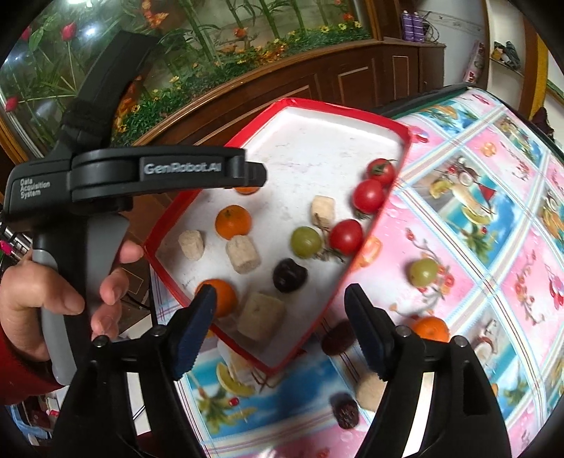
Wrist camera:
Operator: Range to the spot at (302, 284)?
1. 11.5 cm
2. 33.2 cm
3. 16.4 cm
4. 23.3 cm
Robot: 3.
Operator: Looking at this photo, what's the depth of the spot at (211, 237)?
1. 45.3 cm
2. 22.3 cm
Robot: 2.
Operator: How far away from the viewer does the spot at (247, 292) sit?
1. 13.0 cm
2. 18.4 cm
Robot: 2.
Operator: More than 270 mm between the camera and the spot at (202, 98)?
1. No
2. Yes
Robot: 2.
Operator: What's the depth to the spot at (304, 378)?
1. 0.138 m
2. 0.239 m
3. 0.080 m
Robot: 1.
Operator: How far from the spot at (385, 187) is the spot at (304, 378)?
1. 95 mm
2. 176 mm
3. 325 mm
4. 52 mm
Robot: 2.
